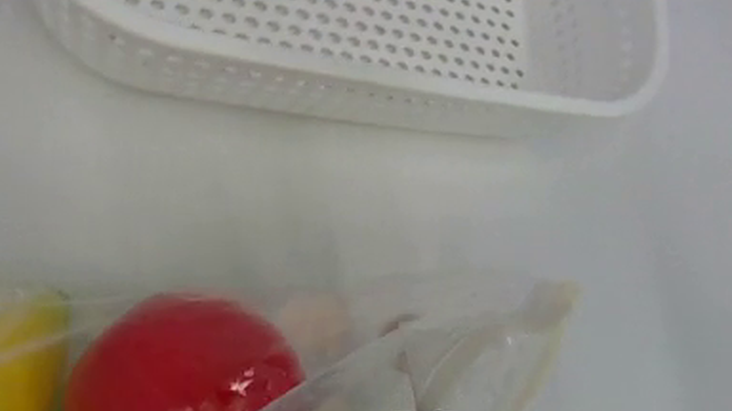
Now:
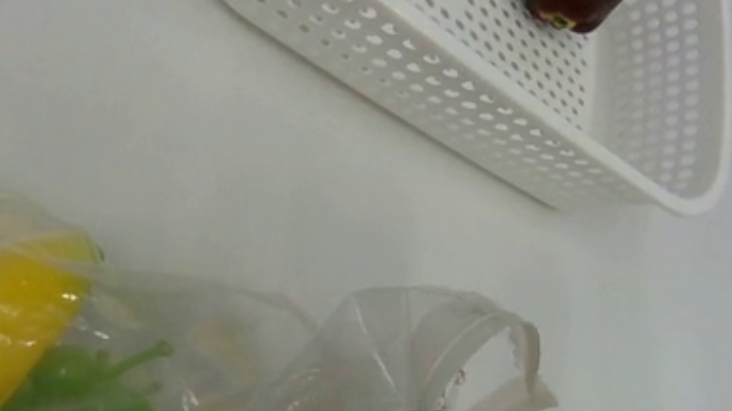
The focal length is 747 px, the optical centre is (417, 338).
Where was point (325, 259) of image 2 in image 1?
[284, 281]
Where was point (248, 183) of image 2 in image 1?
[192, 240]
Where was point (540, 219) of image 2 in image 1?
[494, 155]
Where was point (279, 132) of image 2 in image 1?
[206, 180]
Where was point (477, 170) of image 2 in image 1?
[414, 134]
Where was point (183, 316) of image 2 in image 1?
hidden
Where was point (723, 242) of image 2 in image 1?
[710, 95]
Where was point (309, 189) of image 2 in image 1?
[250, 222]
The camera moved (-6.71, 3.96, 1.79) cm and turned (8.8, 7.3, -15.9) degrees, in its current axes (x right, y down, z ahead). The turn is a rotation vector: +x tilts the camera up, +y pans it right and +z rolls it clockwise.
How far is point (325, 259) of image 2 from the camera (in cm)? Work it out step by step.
In image 1: (284, 281)
Lens distortion: small
Corrected for the turn = (284, 281) rotated by (-8.8, -7.3, 15.9) degrees = (190, 346)
Shift in x = 190 - 325 = -135 px
Pixels from centre = 190 - 417 = -227 px
Depth = (focal length * move right - pixels from centre * move ahead) / shift = (747 * (-6.71) - (-227) * 1.79) / (-135) = (-5012.37 - (-406.33)) / (-135) = -4606.04 / (-135) = 34.1 cm
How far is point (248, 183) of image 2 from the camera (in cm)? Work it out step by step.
In image 1: (192, 240)
Lens distortion: small
Corrected for the turn = (192, 240) rotated by (-8.8, -7.3, 15.9) degrees = (110, 279)
Shift in x = 110 - 248 = -138 px
Pixels from centre = 110 - 417 = -307 px
Depth = (focal length * move right - pixels from centre * move ahead) / shift = (747 * (-6.71) - (-307) * 1.79) / (-138) = (-5012.37 - (-549.53)) / (-138) = -4462.84 / (-138) = 32.3 cm
